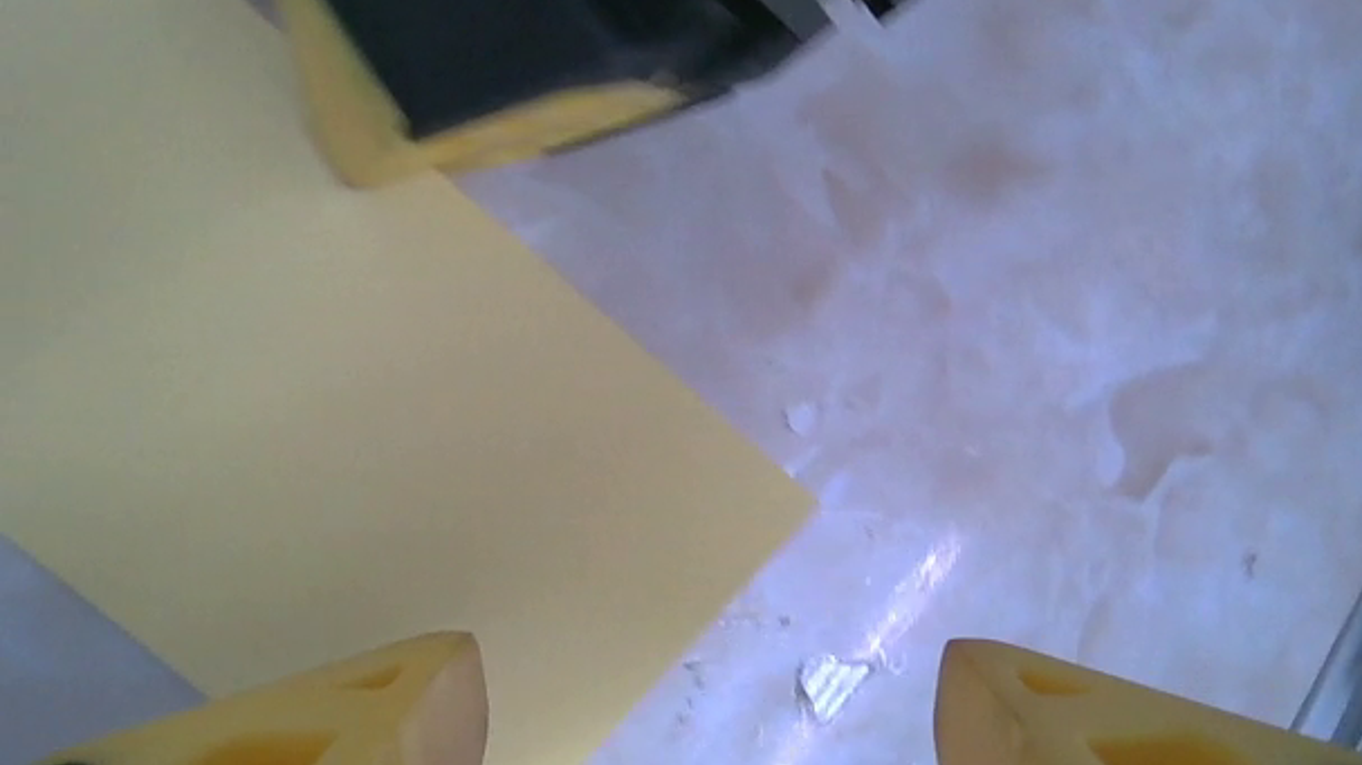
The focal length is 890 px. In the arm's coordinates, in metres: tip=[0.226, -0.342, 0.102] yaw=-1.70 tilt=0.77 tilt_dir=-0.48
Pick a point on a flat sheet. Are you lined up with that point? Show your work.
Flat sheet: at (339, 398)
Spot straight below the gripper: (568, 640)
Offset right in the image ≈ -0.046 m
Offset up in the image ≈ 0.045 m
Image right, in the arm's axes = (cos(yaw), sin(yaw)) = (cos(-1.70), sin(-1.70)) = (-0.129, -0.992)
Image up, in the arm's axes = (-sin(yaw), cos(yaw)) = (0.992, -0.129)
Move = offset right × image right + offset up × image up = -0.046 × (-0.129, -0.992) + 0.045 × (0.992, -0.129) = (0.051, 0.040) m
New position = tip + move = (0.226, -0.342) + (0.051, 0.040) = (0.277, -0.302) m
Length of the move = √(0.051² + 0.040²) = 0.065 m
Lined up (within 0.02 m)? 0.065 ≥ 0.02, so no
